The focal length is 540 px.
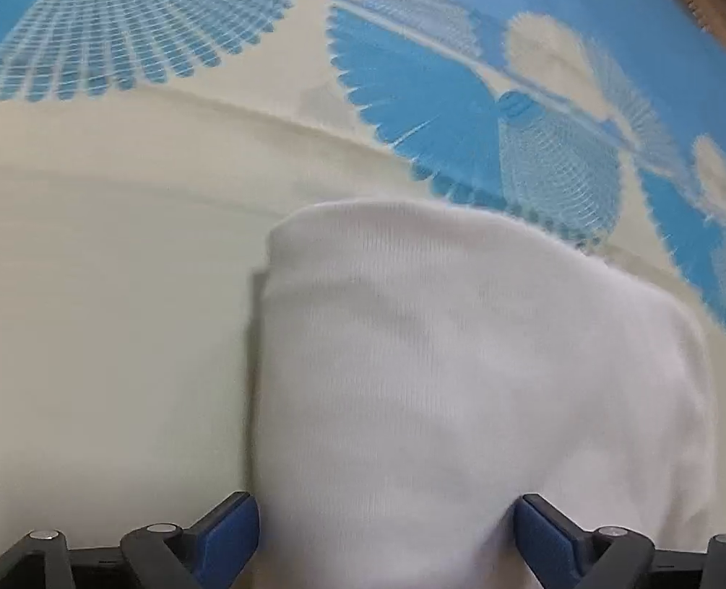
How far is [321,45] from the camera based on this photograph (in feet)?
0.99

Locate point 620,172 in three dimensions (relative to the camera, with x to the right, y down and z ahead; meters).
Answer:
(0.219, -0.112, 0.417)

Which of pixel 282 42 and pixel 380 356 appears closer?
pixel 380 356

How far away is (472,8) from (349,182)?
0.26 m

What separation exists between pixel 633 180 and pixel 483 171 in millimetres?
194

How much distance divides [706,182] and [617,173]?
21.9 cm

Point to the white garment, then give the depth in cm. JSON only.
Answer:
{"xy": [479, 398], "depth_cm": 14.8}

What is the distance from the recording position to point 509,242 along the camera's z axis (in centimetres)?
16.8

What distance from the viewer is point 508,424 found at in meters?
0.15

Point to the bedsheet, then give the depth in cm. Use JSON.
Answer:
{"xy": [10, 325], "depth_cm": 16.9}

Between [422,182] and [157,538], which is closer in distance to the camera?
[157,538]

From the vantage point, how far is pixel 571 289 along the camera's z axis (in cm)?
17.2

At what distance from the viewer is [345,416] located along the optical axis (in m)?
0.14

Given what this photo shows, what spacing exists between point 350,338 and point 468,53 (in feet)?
1.02

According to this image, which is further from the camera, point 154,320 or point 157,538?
point 154,320

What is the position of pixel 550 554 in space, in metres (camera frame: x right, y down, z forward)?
(0.043, 0.059, 0.107)

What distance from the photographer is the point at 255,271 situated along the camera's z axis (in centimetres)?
22.2

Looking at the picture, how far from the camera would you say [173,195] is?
220 mm

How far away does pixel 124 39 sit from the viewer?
0.24m
